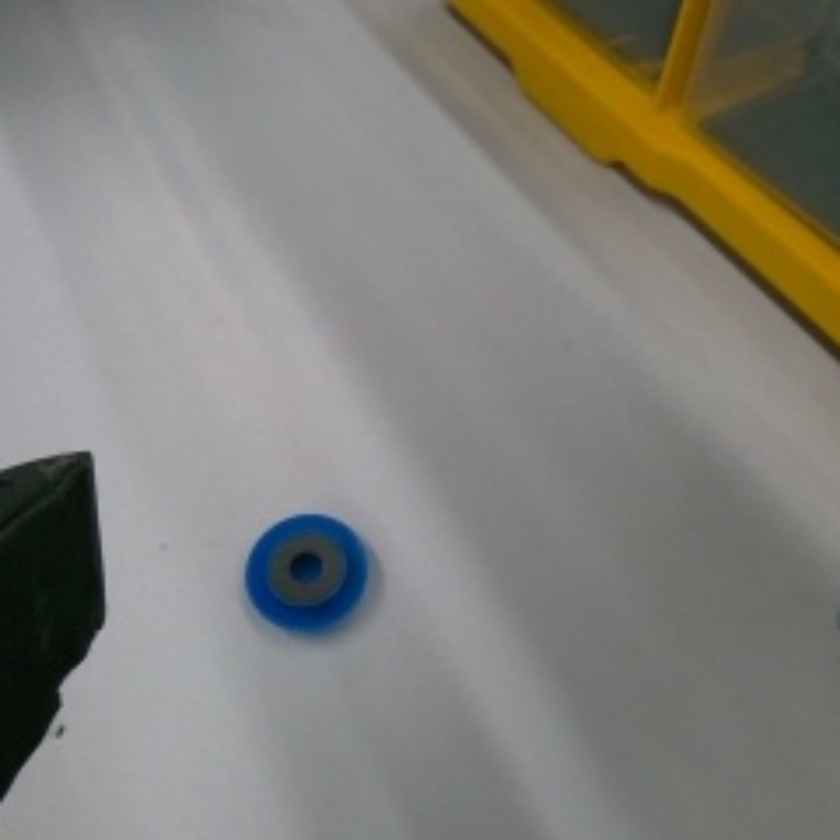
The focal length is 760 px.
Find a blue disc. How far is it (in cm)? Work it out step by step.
Position in the image: (309, 561)
Edges: (246, 574), (365, 574)
Size in the image = 365 - 246 = 119 px
Physical size ≈ 2.8 cm
Distance = focal length · physical size / size in the image = 760 · 2.8 / 119 = 17.9 cm
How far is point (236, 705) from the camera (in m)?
0.170
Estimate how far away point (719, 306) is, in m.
0.228
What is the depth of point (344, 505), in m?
0.196
